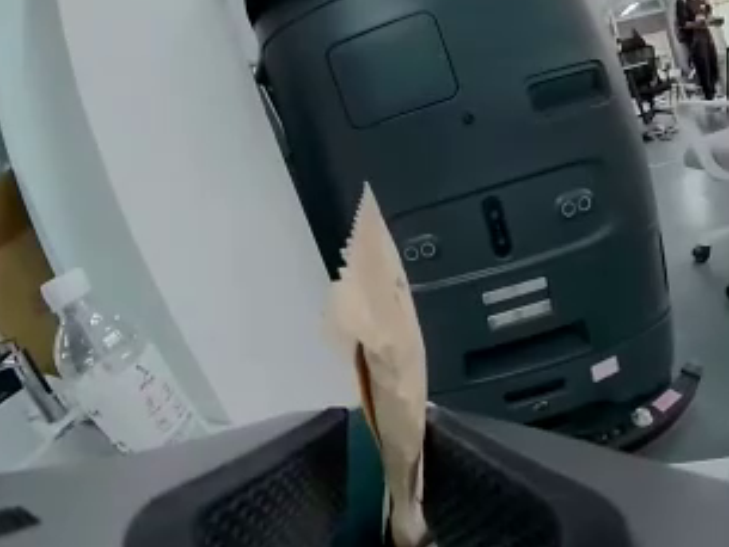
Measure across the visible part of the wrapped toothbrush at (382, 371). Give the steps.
Actual span ≈ 1.9 cm
Opposite edges: (356, 378), (423, 361)
Span in pixels = √((423 − 356)² + (378 − 361)²) = 69 px
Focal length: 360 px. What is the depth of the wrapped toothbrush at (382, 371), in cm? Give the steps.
Distance from the camera = focal length × actual span / span in pixels = 360 × 1.9 / 69 = 9.9 cm
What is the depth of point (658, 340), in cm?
53.5
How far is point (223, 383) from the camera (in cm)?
31.5
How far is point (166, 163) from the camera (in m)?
0.305
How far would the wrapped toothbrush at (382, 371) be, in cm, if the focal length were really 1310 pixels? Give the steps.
Distance from the camera = focal length × actual span / span in pixels = 1310 × 1.9 / 69 = 36.1 cm
